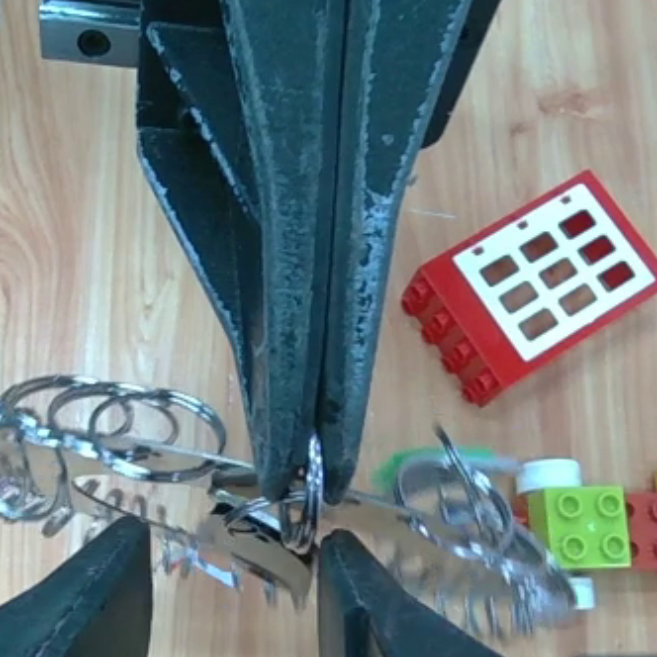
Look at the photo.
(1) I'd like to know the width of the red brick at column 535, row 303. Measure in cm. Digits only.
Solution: 6.3
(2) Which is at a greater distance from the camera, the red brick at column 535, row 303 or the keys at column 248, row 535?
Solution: red brick
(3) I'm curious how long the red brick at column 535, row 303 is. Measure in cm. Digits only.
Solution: 10.1
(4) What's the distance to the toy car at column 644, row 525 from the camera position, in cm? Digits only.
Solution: 34.8
